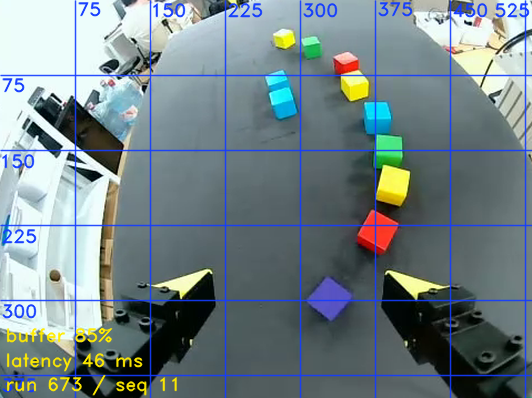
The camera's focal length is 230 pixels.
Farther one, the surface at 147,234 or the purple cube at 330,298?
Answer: The farther one is the surface at 147,234.
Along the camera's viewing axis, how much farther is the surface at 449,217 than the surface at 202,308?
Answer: The surface at 449,217 is 10.0 cm farther back.
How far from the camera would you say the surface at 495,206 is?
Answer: I'd say 17.7 cm.
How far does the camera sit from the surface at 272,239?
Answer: Somewhere near 25.8 cm.
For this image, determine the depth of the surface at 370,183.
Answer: The depth is 24.7 cm.
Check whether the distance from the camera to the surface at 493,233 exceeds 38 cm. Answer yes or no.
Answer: No
